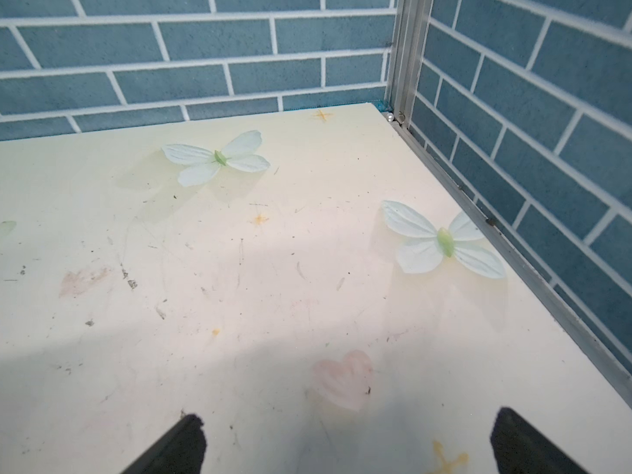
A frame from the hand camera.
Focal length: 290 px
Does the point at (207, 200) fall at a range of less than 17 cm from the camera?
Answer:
No
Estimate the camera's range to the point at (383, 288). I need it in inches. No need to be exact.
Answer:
Close to 8 in.
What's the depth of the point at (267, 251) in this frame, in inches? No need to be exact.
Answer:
Looks like 9 in.
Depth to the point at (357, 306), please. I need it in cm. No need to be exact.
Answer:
About 20 cm from the camera.
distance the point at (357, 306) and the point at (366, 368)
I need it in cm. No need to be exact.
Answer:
About 4 cm apart.
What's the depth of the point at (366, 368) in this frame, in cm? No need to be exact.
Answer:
Its depth is about 17 cm.
